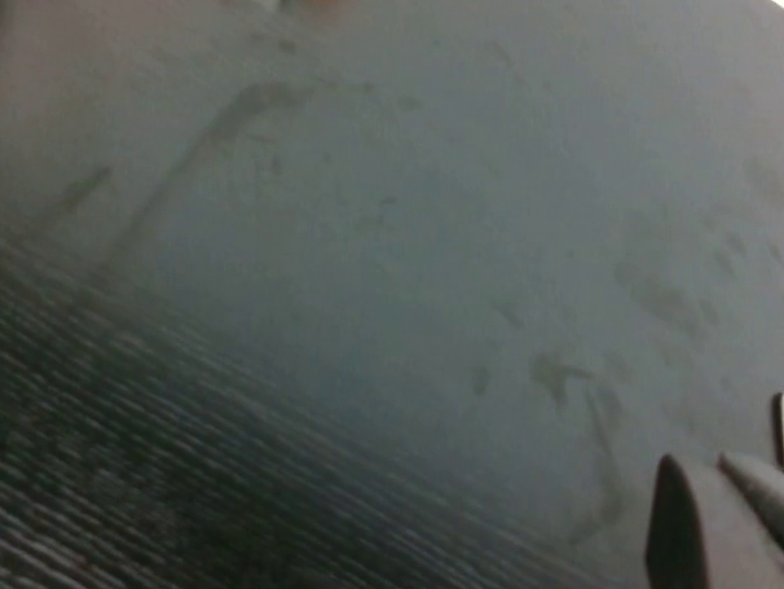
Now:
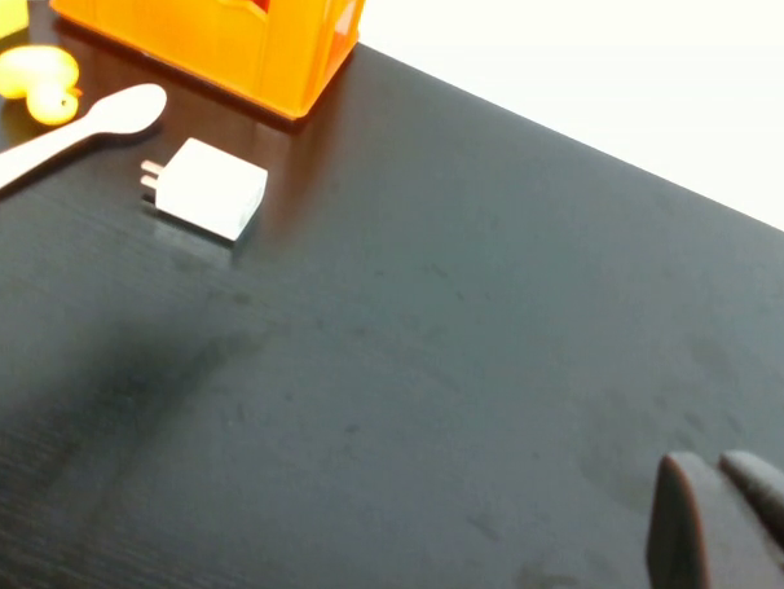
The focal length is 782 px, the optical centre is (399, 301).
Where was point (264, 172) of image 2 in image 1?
out of view
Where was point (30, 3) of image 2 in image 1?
out of view
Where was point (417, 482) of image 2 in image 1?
[448, 261]
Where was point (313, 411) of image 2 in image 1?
[351, 175]
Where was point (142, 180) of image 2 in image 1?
out of view
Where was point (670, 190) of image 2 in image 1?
[760, 2]
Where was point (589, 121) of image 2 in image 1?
out of view
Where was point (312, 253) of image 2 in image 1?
[366, 8]
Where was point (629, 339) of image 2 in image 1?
[687, 153]
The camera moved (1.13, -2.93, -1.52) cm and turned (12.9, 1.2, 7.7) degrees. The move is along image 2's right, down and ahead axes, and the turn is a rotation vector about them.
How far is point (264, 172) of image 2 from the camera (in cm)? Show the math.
Same point in image 1: out of view, so can't triangulate
Depth by eye ≈ 50.6 cm
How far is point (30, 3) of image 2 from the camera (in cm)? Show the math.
Same point in image 1: out of view, so can't triangulate
Depth by eye ≈ 59.5 cm
